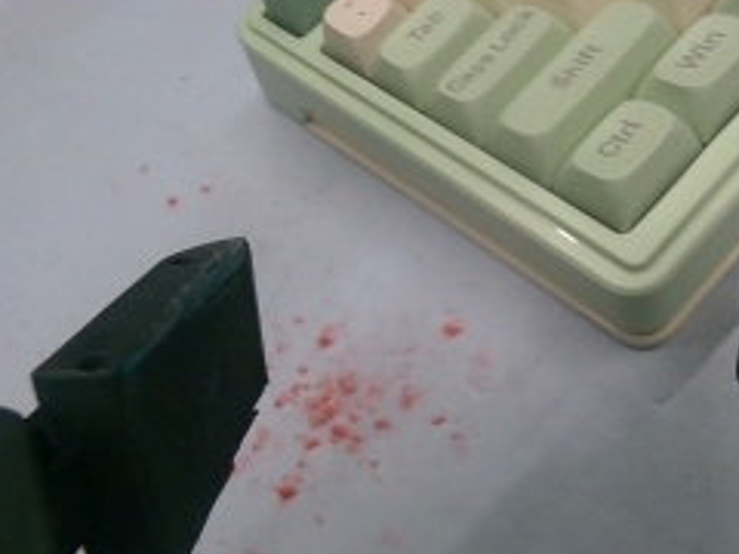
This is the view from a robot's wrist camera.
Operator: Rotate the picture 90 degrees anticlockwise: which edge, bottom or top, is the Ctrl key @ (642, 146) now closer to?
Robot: top
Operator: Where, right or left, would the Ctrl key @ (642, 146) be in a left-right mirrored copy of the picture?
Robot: left
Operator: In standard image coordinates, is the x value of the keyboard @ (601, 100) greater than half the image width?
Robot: yes
